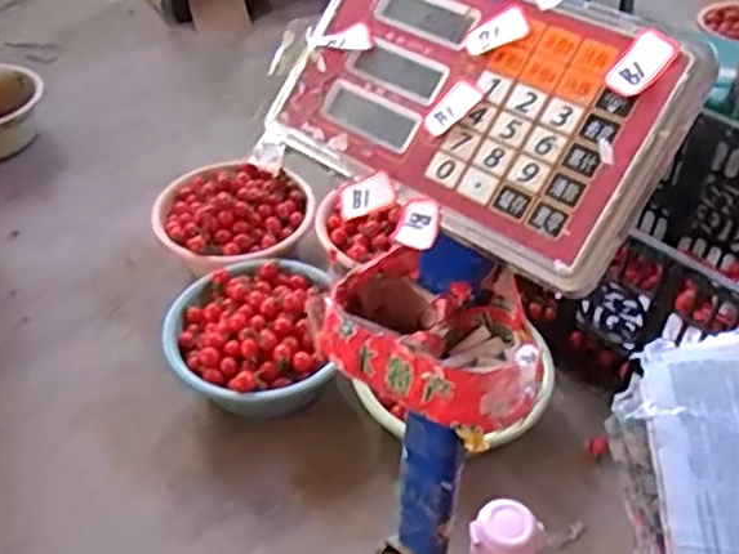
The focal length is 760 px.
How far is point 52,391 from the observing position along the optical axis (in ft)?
3.530

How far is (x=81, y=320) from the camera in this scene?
1222mm

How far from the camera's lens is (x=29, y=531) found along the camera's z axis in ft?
3.095

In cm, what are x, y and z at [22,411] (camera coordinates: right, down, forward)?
(-47.4, 18.4, 104.9)

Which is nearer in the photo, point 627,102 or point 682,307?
point 627,102

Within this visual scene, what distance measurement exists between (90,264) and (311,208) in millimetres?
393

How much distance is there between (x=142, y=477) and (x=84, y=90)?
3.505 ft

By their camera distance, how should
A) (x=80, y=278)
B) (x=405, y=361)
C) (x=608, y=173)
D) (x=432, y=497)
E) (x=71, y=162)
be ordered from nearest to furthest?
(x=608, y=173) → (x=405, y=361) → (x=432, y=497) → (x=80, y=278) → (x=71, y=162)

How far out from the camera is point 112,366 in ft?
3.621

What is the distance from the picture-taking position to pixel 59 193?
1.404 metres

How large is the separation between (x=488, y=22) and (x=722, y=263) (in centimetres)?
90.3

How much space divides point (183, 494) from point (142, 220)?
55.0 cm

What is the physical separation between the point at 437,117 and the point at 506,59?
0.166ft

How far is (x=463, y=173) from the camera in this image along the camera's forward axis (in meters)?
0.432

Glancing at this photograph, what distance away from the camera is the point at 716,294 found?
0.869 m

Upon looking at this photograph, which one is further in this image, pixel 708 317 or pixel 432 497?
pixel 708 317

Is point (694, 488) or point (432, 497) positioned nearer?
point (694, 488)

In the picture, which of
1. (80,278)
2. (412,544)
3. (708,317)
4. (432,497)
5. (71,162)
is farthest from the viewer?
(71,162)

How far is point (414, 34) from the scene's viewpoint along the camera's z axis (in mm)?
468

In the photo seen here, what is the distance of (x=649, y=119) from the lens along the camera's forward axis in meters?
0.388

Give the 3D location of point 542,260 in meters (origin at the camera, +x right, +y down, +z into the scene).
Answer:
(0.092, -0.009, 0.402)

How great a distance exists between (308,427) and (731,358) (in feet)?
1.784

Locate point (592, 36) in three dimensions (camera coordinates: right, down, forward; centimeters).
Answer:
(12.3, -13.3, 41.7)
